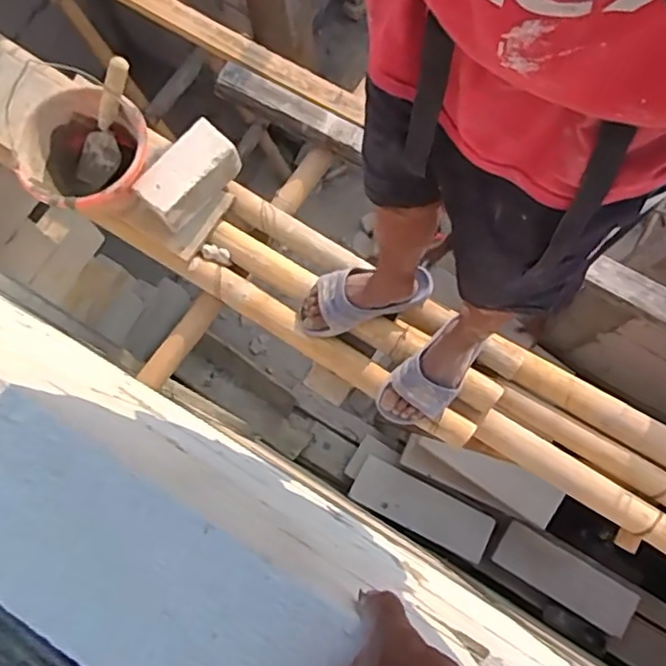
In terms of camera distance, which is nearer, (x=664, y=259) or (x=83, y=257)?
(x=664, y=259)

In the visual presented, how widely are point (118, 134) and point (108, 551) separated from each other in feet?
3.343

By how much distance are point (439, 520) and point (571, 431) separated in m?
1.284

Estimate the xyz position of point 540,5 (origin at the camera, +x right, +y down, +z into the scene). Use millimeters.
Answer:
(79, -125, 241)

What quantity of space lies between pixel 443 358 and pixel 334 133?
540 millimetres

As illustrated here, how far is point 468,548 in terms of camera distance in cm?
241.7

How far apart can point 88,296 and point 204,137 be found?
1.146m

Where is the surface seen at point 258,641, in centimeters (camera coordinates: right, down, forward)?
(-4.0, 16.8, 34.2)

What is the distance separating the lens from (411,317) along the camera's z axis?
4.180ft

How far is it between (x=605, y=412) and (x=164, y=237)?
0.947m

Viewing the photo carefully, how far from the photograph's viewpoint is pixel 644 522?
3.869ft

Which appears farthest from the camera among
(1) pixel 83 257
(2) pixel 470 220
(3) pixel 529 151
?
(1) pixel 83 257

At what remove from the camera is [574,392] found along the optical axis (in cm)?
123.5

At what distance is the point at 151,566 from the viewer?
0.351 meters

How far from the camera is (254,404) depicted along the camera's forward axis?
105.79 inches

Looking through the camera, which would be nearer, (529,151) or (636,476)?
(529,151)

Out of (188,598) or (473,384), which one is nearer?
(188,598)

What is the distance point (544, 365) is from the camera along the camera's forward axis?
4.038ft

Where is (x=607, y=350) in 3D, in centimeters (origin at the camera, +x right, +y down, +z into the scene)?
(106.4, 6.9, 244.0)

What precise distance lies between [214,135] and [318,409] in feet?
5.562

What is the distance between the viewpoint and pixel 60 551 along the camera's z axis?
35.1 cm

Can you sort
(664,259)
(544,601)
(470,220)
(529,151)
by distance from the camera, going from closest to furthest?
(529,151) → (470,220) → (664,259) → (544,601)

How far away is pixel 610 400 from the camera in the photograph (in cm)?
121.9
